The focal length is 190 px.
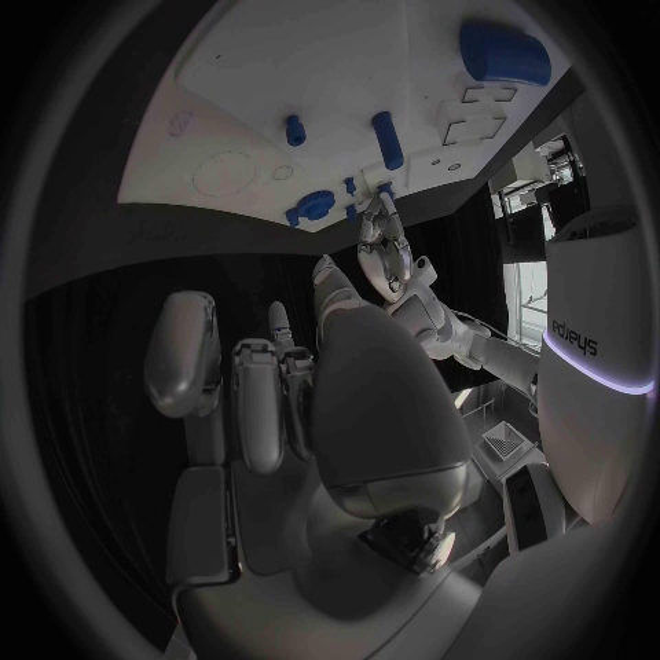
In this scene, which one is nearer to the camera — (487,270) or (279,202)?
(279,202)

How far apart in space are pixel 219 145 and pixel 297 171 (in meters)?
0.095

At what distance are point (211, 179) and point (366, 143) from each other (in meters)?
0.147

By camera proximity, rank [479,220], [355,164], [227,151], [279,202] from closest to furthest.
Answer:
[227,151], [355,164], [279,202], [479,220]

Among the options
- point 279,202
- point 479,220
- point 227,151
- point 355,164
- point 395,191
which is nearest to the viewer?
point 227,151

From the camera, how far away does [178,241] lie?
206 mm

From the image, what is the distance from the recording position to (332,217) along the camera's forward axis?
0.366 metres

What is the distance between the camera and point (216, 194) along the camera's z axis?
0.157 metres

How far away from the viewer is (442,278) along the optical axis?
121.9 centimetres

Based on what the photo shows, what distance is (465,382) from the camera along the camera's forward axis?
1237 mm

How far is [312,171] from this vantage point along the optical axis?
0.161m

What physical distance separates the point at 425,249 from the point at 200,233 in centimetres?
139.2

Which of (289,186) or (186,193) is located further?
(289,186)

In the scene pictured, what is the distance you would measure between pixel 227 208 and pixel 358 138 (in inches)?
6.40

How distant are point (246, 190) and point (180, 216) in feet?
0.270

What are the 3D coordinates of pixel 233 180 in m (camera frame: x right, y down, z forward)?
(-0.091, -0.119, 0.150)

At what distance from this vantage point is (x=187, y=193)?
0.132 meters

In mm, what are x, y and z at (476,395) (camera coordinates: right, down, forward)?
(2214, 772, 2100)

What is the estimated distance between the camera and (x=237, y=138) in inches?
4.10

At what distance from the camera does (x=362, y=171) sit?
21.3cm

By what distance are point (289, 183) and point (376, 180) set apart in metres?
0.126

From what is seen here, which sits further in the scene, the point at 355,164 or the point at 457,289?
the point at 457,289

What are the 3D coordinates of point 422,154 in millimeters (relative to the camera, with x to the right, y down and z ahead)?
(127, -180, 179)
